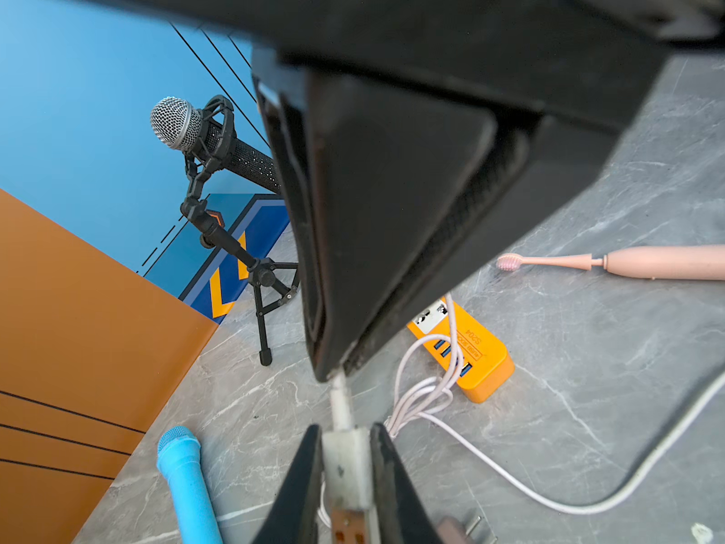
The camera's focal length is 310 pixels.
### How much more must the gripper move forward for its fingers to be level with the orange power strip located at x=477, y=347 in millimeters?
137 millimeters

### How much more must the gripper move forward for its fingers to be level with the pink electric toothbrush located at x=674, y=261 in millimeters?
141 millimeters

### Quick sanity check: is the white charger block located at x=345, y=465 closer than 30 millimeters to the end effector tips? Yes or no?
yes

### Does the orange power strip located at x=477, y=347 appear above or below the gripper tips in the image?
above

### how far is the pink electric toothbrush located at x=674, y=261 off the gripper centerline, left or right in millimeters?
right: 244 millimeters

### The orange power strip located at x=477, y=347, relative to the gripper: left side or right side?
right

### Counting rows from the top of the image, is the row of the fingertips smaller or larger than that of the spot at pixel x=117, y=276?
larger

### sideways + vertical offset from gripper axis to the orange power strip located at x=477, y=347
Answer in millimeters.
right: 110 millimeters / down: 85 millimeters

